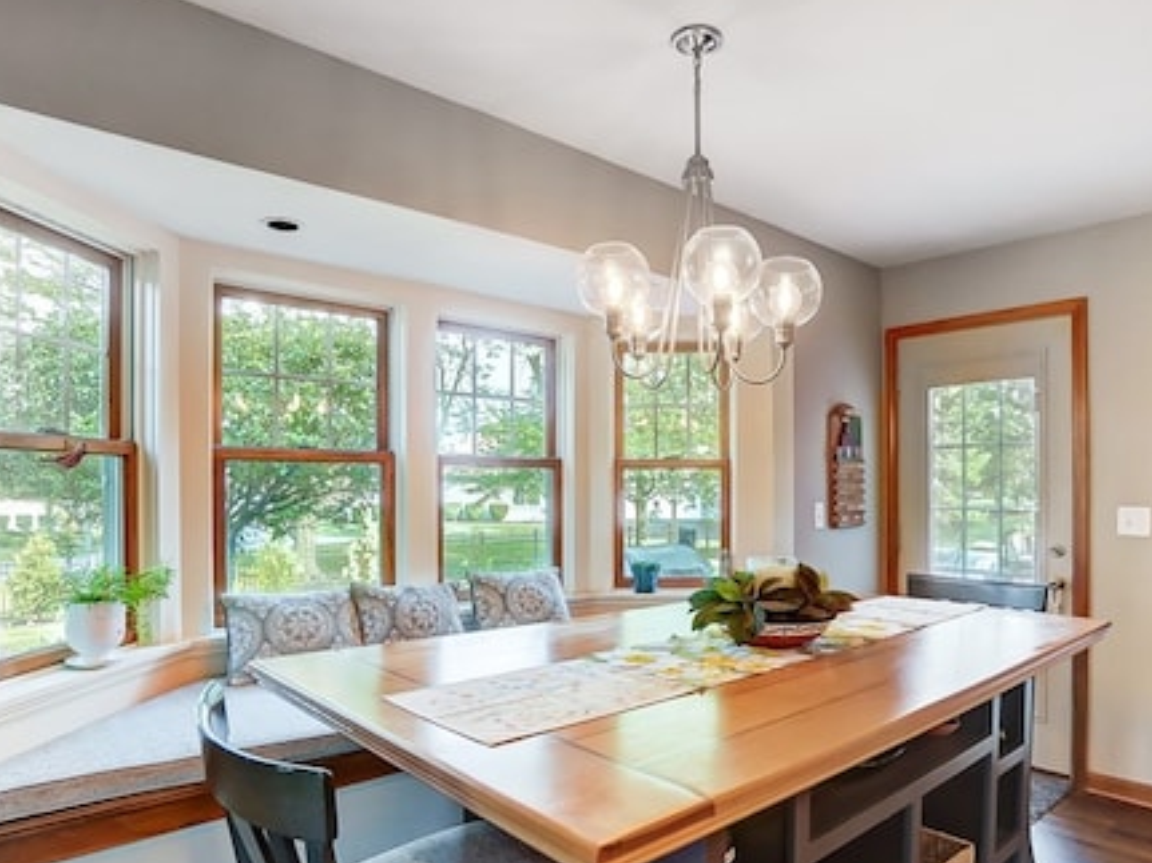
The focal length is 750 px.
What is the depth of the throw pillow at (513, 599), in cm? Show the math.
Edge pixels: (470, 603), (565, 593)
Real size ≈ 36.8 cm
Apparent size = √((565 − 470)² + (603 − 593)²) = 96 px
Distance = focal length × real size ÷ apparent size = 750 × 36.8 ÷ 96 = 287.5 cm
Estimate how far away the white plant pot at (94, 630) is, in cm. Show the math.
Edge pixels: (93, 601), (93, 668)
Real size ≈ 18.3 cm
Apparent size = 668 − 601 = 67 px
Distance = focal length × real size ÷ apparent size = 750 × 18.3 ÷ 67 = 204.9 cm
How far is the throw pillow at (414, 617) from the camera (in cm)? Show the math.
Edge pixels: (355, 614), (458, 604)
Real size ≈ 36.4 cm
Apparent size = √((458 − 355)² + (614 − 604)²) = 103 px
Distance = focal length × real size ÷ apparent size = 750 × 36.4 ÷ 103 = 265.0 cm
